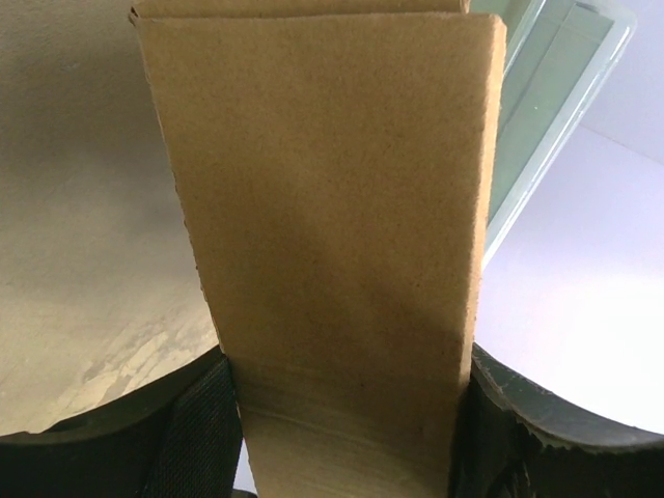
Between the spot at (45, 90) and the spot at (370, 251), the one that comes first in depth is the spot at (370, 251).
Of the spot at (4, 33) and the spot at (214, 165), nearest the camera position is the spot at (214, 165).
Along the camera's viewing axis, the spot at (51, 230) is 20.2 cm out.
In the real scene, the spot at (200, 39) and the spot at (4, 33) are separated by 10.8 cm, point to point.
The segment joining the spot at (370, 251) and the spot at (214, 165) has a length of 3.5 cm.
